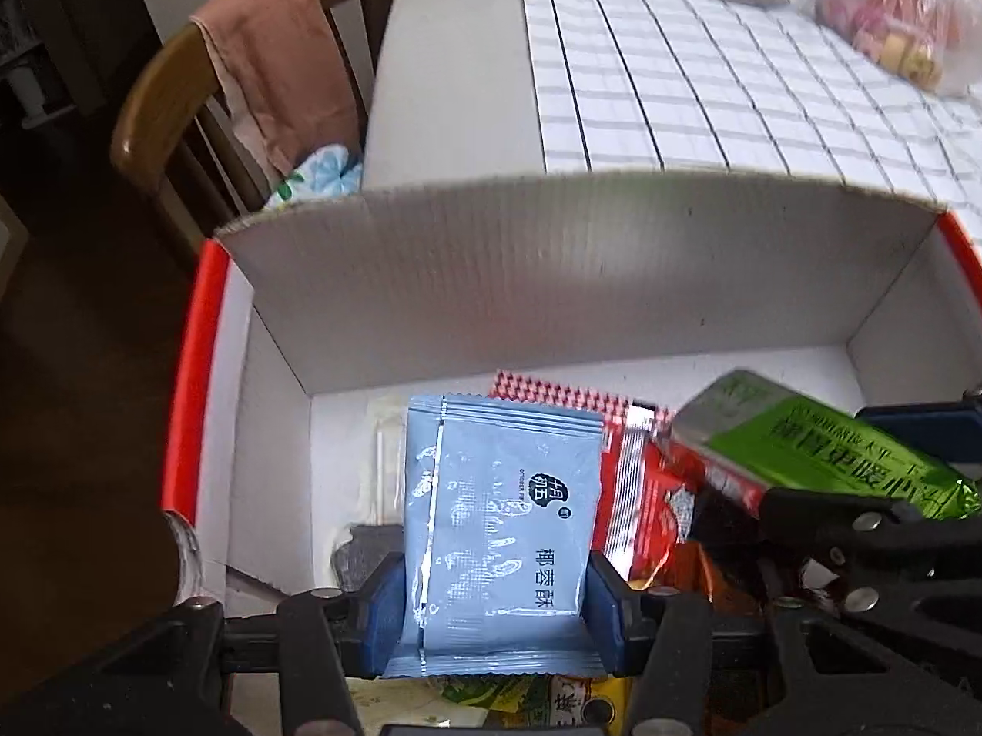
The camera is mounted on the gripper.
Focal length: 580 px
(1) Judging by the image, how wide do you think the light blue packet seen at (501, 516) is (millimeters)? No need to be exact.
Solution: 49 mm
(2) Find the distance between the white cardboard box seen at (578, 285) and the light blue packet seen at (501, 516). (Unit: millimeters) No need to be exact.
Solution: 104 mm
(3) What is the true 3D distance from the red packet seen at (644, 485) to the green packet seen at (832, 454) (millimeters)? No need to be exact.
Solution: 69 mm
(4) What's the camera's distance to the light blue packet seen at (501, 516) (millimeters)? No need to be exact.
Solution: 150 mm
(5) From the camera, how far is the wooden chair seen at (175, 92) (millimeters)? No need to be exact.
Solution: 409 mm
